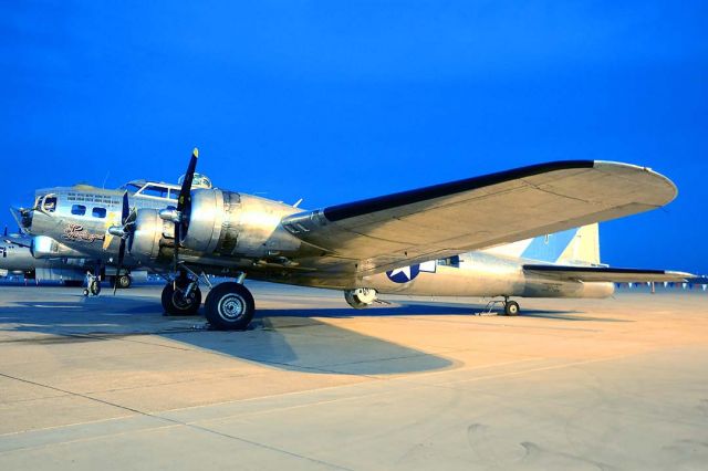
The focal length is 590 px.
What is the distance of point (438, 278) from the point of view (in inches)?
622

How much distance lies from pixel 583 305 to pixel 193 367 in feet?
72.9

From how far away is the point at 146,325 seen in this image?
40.5ft

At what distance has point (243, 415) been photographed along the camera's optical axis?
16.0 ft

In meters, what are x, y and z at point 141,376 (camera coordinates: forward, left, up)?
(6.63, 2.38, -1.58)

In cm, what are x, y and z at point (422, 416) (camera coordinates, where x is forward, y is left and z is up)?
(495, -57, -151)

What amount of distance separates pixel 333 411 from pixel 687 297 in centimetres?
4138

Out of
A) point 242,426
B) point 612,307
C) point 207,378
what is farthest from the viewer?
point 612,307

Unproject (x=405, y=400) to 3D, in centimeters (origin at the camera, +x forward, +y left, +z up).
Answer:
(556, -48, -155)

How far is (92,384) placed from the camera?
6141mm

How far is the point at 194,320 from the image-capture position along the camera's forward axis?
13.9m

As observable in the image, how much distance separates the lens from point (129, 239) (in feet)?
40.3

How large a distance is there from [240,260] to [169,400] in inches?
247

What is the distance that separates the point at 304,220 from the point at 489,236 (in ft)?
10.6

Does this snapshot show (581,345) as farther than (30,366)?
Yes

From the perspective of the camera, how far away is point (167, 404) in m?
5.28

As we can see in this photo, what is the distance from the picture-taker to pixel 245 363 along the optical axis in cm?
771

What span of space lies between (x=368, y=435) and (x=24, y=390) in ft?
11.8

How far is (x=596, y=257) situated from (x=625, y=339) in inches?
323

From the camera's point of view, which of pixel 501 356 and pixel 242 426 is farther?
pixel 501 356

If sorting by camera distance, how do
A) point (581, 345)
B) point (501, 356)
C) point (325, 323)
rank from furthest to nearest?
1. point (325, 323)
2. point (581, 345)
3. point (501, 356)

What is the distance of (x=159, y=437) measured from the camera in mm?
4172

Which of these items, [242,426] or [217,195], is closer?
[242,426]
